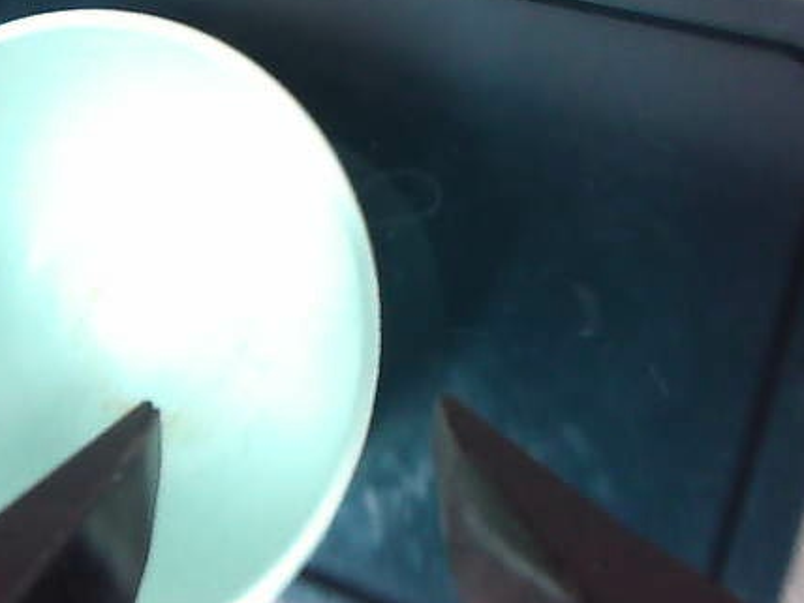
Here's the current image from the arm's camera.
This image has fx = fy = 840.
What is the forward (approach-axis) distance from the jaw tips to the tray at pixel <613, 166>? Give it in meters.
0.077
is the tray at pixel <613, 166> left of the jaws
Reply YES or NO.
NO.
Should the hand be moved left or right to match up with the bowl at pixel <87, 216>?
left
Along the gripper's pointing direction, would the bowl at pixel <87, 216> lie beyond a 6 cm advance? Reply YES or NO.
YES.
